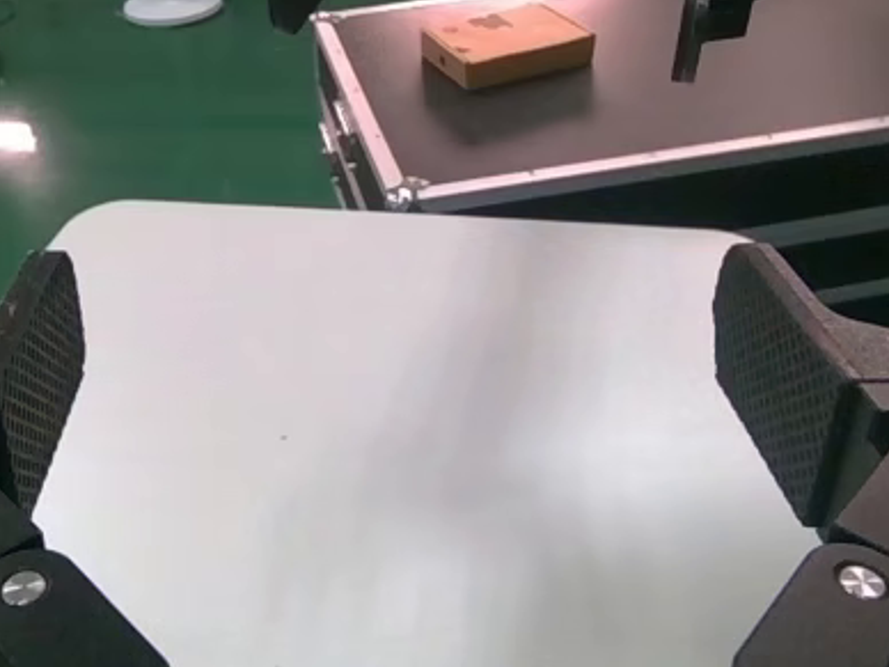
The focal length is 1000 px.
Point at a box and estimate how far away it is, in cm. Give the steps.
Location: (514, 44)
Edge pixels: (428, 63), (582, 29)
Apparent span = sqrt((582 - 428)**2 + (63 - 29)**2) = 158 px
Real span ~ 26.7 cm
Distance = focal length * real span / apparent span = 1000 * 26.7 / 158 = 169.0 cm
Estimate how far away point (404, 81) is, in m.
1.62
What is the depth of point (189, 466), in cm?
59.4
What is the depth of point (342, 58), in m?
1.70
